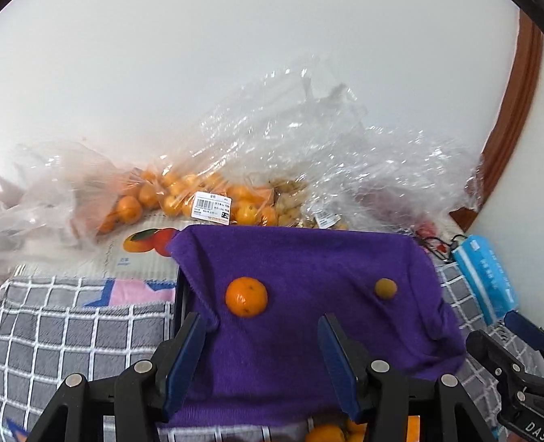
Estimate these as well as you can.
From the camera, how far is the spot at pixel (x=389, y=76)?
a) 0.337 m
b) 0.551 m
a
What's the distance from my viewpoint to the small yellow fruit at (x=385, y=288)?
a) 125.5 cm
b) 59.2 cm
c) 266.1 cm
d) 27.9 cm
d
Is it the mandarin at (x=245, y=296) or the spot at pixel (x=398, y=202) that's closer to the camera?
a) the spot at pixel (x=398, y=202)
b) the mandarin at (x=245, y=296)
b
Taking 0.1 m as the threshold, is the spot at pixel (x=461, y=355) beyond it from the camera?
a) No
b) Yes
b
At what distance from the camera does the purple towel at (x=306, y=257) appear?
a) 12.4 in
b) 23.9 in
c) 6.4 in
a
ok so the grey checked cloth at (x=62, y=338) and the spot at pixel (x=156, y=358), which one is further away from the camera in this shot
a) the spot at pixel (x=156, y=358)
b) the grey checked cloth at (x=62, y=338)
b
